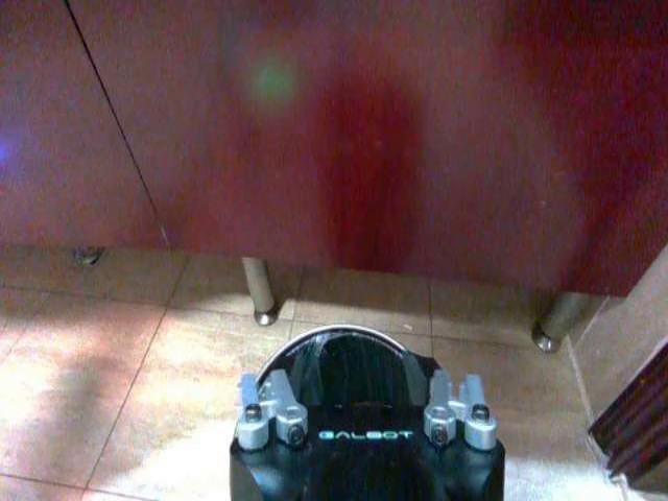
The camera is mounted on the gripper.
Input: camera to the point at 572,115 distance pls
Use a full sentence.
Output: In camera coordinates, the point at 572,115 has a depth of 15.9 inches.
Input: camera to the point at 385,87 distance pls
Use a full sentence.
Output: In camera coordinates, the point at 385,87 has a depth of 16.2 inches.
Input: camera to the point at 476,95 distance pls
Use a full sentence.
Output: In camera coordinates, the point at 476,95 has a depth of 15.9 inches.
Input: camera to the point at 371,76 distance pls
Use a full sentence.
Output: In camera coordinates, the point at 371,76 has a depth of 16.0 inches.
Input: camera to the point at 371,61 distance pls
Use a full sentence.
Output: In camera coordinates, the point at 371,61 has a depth of 15.6 inches.
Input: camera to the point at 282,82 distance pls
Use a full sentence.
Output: In camera coordinates, the point at 282,82 has a depth of 16.6 inches.
